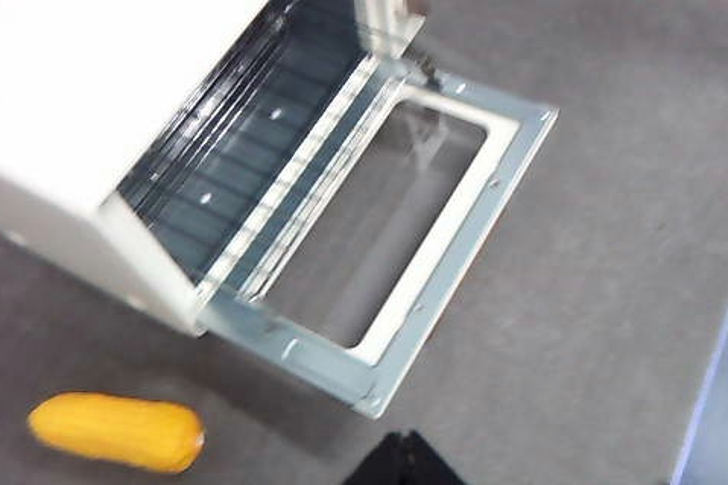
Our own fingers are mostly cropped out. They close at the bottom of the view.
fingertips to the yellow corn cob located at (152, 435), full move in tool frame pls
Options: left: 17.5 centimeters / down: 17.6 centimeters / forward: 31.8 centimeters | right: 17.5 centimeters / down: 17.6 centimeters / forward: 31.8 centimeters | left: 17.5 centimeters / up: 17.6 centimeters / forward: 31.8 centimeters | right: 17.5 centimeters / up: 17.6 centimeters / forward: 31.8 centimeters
left: 17.5 centimeters / down: 17.6 centimeters / forward: 31.8 centimeters
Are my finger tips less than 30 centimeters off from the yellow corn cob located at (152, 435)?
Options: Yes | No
No
